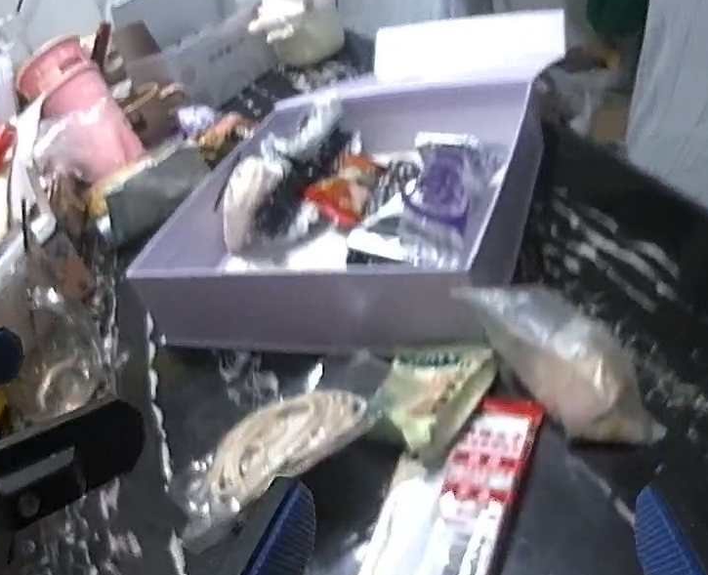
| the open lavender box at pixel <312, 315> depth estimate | 31.6 centimetres |
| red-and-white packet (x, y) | <449, 559> |
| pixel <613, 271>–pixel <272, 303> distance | 18.9 centimetres |
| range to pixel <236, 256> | 43.3 centimetres |
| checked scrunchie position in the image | checked scrunchie not visible |
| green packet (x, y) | <439, 393> |
